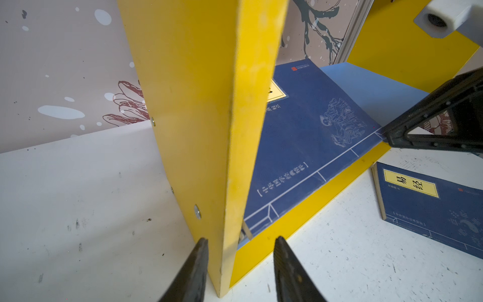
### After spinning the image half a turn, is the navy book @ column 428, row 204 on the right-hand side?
No.

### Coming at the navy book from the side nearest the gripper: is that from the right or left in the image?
Left.

